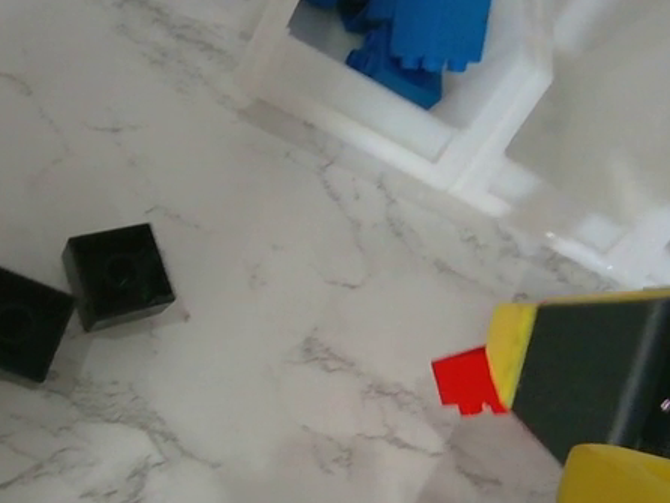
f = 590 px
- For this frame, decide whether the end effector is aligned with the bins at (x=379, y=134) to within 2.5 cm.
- No
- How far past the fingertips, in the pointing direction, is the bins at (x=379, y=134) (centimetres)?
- Around 20.6 cm forward.
